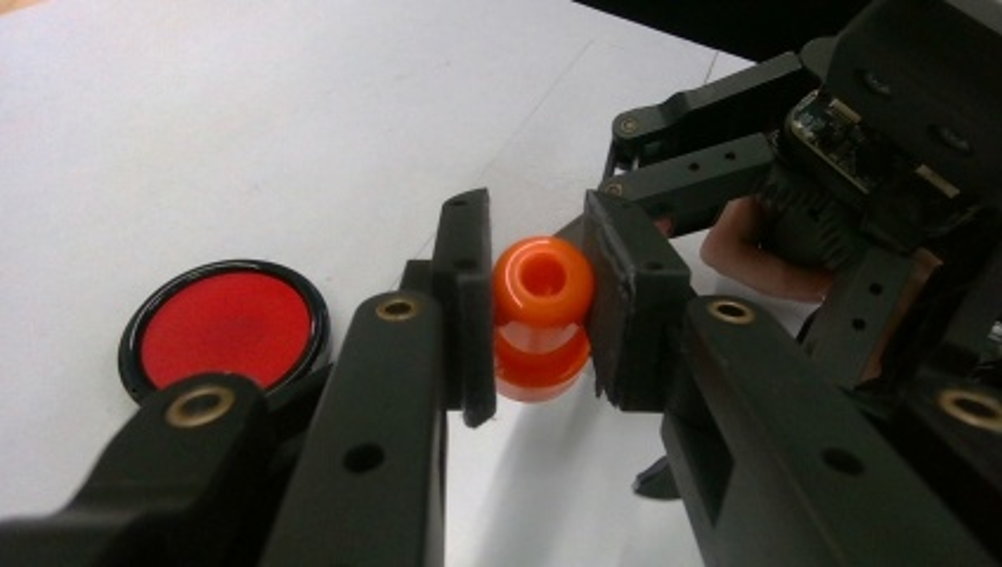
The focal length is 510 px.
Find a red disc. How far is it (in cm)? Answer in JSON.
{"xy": [230, 324], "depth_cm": 18.4}
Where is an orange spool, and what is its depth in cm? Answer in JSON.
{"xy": [544, 279], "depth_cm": 10.6}
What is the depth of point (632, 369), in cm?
8.8
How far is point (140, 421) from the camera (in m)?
0.055
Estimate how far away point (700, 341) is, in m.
0.071
